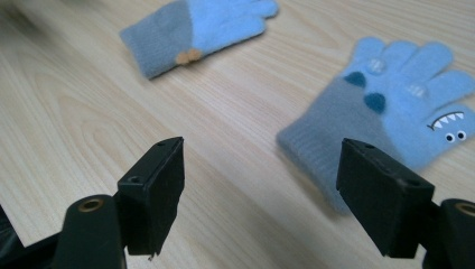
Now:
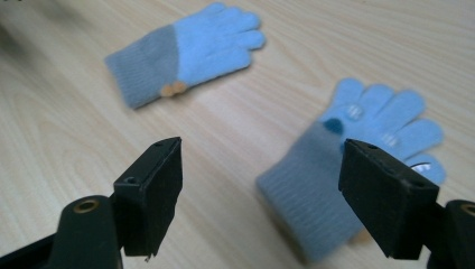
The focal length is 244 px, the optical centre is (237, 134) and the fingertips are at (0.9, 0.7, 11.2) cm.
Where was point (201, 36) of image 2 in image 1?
[213, 7]
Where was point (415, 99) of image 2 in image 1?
[441, 51]
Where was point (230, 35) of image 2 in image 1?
[242, 5]
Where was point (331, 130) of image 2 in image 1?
[353, 84]
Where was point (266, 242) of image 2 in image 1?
[289, 197]
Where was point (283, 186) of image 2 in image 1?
[307, 138]
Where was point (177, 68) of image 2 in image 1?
[191, 38]
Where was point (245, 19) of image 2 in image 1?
out of view
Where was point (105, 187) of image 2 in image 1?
[124, 153]
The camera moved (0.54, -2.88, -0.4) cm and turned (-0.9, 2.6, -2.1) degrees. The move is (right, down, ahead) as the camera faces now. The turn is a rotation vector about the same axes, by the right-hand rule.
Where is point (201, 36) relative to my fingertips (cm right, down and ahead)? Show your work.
Match in image 1: (213, 7)
Lens distortion: small
Without the rotation = (213, 7) rotated by (0.9, -2.6, 2.1) degrees = (206, 0)
Shift in y = 0 - 36 = -36 px
Pixels from centre = 0 - 134 = -134 px
Depth = (focal length · move down - pixels from centre · move ahead) / shift = (244 · (-2.88) - (-134) · (-0.4)) / (-36) = (-702.72 - 53.6) / (-36) = -756.32 / (-36) = 21.0 cm
Right of the camera = (x - centre x) · depth / focal length = (201 - 237) · 21.0 / 244 = -3.1 cm
Down from the camera = (y - centre y) · depth / focal length = (36 - 134) · 21.0 / 244 = -8.4 cm
Offset = (right, down, depth) - fingertips = (-3.1, -8.4, 21.0) - (0.9, 0.7, 11.2) = (-4.0, -9.1, 9.8) cm
Is that point where the fingertips would close? no
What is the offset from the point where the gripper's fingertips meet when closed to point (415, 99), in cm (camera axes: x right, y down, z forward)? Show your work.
Match in image 1: (441, 51)
Lens distortion: small
Without the rotation = (441, 51) rotated by (0.9, -2.6, 2.1) degrees = (427, 57)
Shift in y = 57 - 99 = -42 px
Pixels from centre = 57 - 134 = -77 px
Depth = (focal length · move down - pixels from centre · move ahead) / shift = (244 · (-2.88) - (-77) · (-0.4)) / (-42) = (-702.72 - 30.8) / (-42) = -733.52 / (-42) = 17.5 cm
Right of the camera = (x - centre x) · depth / focal length = (415 - 237) · 17.5 / 244 = 12.8 cm
Down from the camera = (y - centre y) · depth / focal length = (99 - 134) · 17.5 / 244 = -2.5 cm
Offset = (right, down, depth) - fingertips = (12.8, -2.5, 17.5) - (0.9, 0.7, 11.2) = (11.9, -3.2, 6.3) cm
Is that point where the fingertips would close? no
